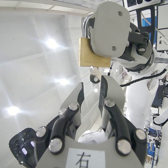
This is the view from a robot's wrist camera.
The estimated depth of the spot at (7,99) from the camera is 120.6 in.
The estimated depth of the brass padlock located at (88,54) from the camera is 4.2 in.
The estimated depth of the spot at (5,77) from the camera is 115.4 in.
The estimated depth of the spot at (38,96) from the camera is 142.7 in.
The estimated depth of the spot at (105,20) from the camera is 3.5 in.
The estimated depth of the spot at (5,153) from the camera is 121.5 in.
